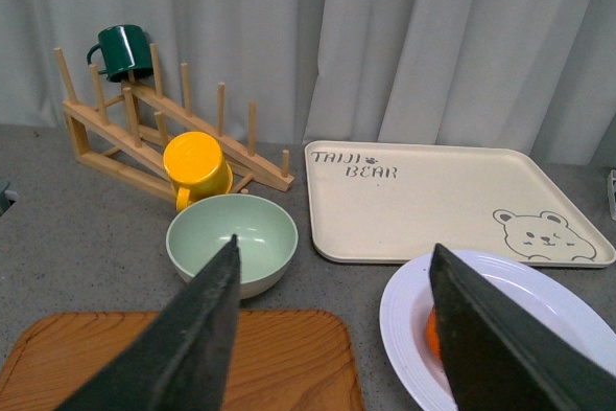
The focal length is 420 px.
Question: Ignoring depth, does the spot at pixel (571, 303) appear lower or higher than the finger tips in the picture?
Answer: The spot at pixel (571, 303) is lower in the picture.

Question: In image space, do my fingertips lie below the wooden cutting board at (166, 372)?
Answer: No.

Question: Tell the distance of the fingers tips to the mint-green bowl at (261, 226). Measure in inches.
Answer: About 15.5 inches from the mint-green bowl at (261, 226).

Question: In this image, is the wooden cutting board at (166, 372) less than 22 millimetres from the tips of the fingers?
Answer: No.

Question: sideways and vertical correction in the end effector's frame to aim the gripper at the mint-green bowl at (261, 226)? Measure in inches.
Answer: You'd move 1.8 inches to the left and 8.9 inches down.

